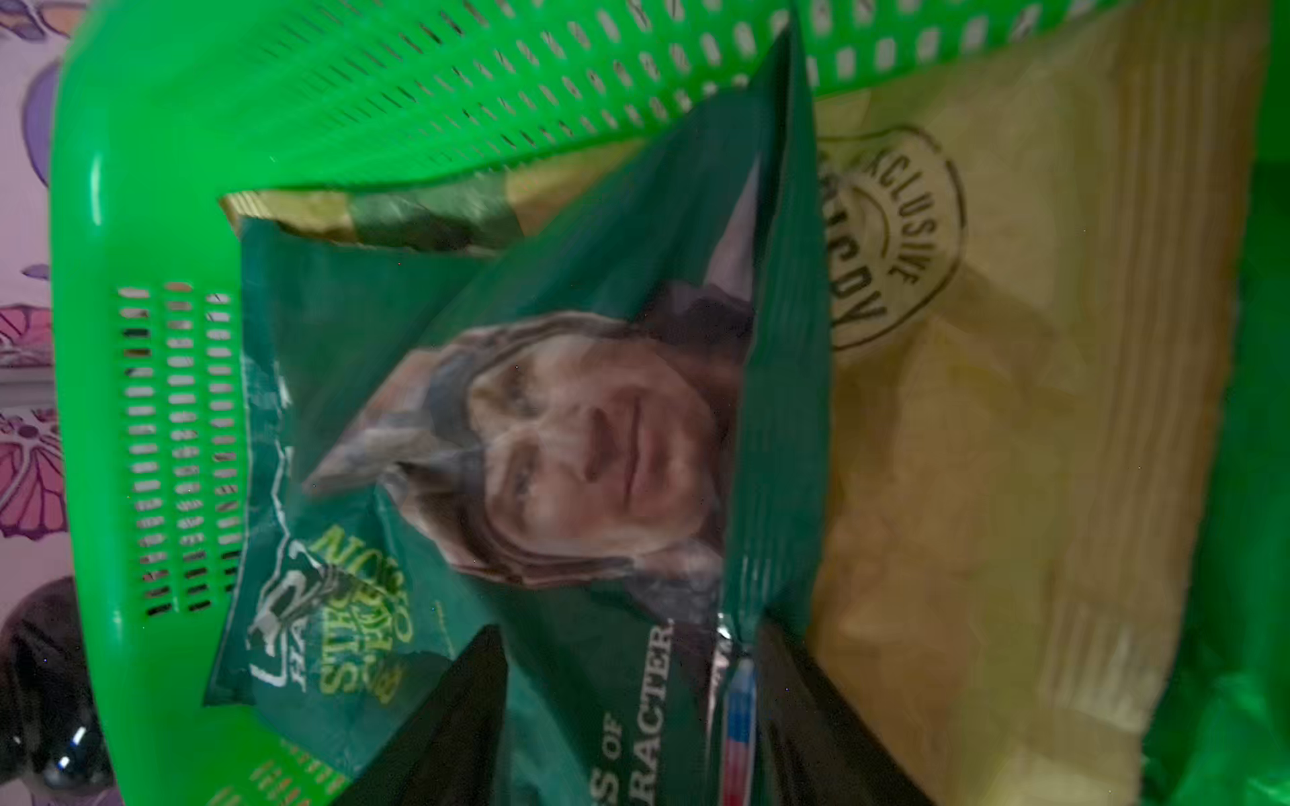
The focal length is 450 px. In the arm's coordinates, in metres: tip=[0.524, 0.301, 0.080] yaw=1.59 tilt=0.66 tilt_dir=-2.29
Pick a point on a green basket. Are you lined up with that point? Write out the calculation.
Green basket: at (239, 93)
Going straight down, the gripper lands at: (647, 642)
Gap right in the picture ≈ -0.120 m
Gap up in the picture ≈ 0.129 m
Picture right, in the arm's axes = (cos(yaw), sin(yaw)) = (cos(1.59), sin(1.59)) = (-0.019, 1.000)
Picture up, in the arm's axes = (-sin(yaw), cos(yaw)) = (-1.000, -0.019)
Move = gap right × picture right + gap up × picture up = -0.120 × (-0.019, 1.000) + 0.129 × (-1.000, -0.019) = (-0.127, -0.122) m
Goal = tip + move = (0.524, 0.301) + (-0.127, -0.122) = (0.397, 0.179) m
Distance to move = √((-0.127)² + (-0.122)²) = 0.176 m
Lined up (within 0.02 m)? 0.176 ≥ 0.02, so no
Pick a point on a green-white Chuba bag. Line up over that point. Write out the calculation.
Green-white Chuba bag: at (539, 426)
Going straight down, the gripper lands at: (647, 642)
Gap right in the picture ≈ -0.024 m
Gap up in the picture ≈ 0.043 m
Picture right, in the arm's axes = (cos(yaw), sin(yaw)) = (cos(1.59), sin(1.59)) = (-0.019, 1.000)
Picture up, in the arm's axes = (-sin(yaw), cos(yaw)) = (-1.000, -0.019)
Move = gap right × picture right + gap up × picture up = -0.024 × (-0.019, 1.000) + 0.043 × (-1.000, -0.019) = (-0.043, -0.025) m
Goal = tip + move = (0.524, 0.301) + (-0.043, -0.025) = (0.481, 0.276) m
Distance to move = √((-0.043)² + (-0.025)²) = 0.050 m
Lined up to begin with (within 0.02 m)? 0.050 ≥ 0.02, so no
